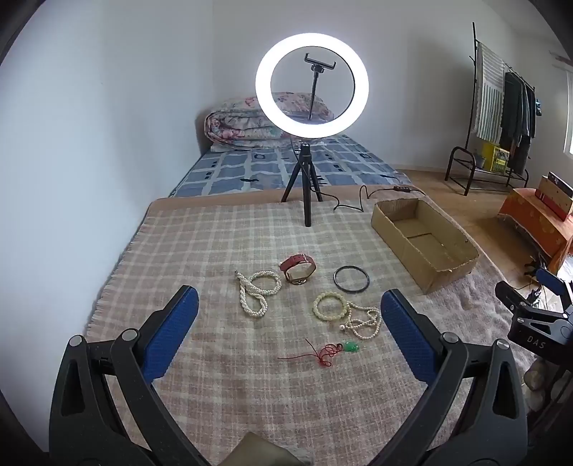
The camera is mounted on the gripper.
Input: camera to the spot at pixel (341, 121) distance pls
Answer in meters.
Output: 0.474 m
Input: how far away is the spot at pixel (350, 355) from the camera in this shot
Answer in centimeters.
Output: 28.0 cm
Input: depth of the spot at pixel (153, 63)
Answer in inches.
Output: 20.3 in
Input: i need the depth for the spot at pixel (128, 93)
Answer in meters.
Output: 0.423 m
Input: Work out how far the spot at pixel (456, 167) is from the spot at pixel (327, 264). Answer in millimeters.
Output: 2357 mm
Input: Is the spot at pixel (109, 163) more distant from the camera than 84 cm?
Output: No
